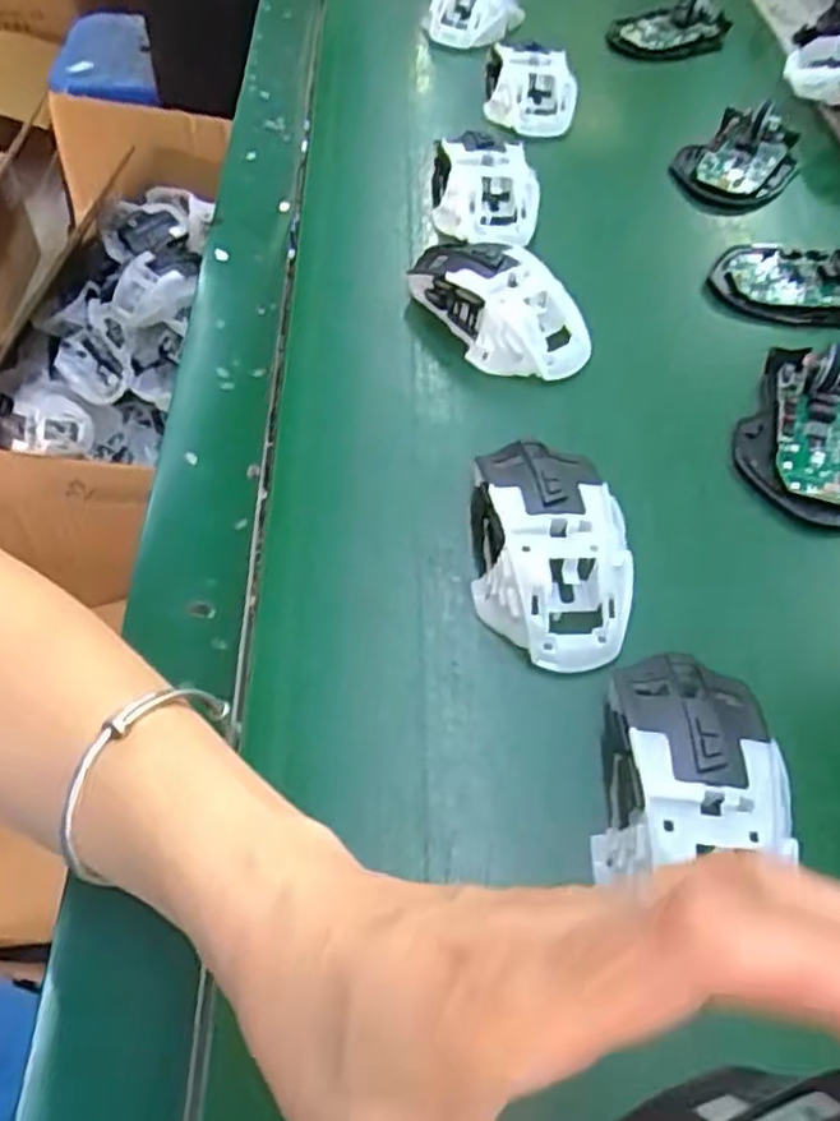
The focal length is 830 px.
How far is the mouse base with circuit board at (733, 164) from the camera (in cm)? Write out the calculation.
Edge pixels: (693, 200), (783, 119)
True span: about 8.4 cm
Span in pixels = sqrt((783 - 693)^2 + (200 - 119)^2) = 121 px
Distance from the camera = focal length * true span / span in pixels = 830 * 8.4 / 121 = 57.6 cm
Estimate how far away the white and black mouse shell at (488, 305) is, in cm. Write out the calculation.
Edge pixels: (442, 243), (564, 380)
True span: about 10.1 cm
Span in pixels = sqrt((564 - 442)^2 + (380 - 243)^2) = 183 px
Distance from the camera = focal length * true span / span in pixels = 830 * 10.1 / 183 = 45.8 cm
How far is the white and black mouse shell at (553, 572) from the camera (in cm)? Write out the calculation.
Edge pixels: (549, 447), (549, 672)
True span: about 9.7 cm
Span in pixels = 672 - 447 = 225 px
Distance from the camera = focal length * true span / span in pixels = 830 * 9.7 / 225 = 35.8 cm
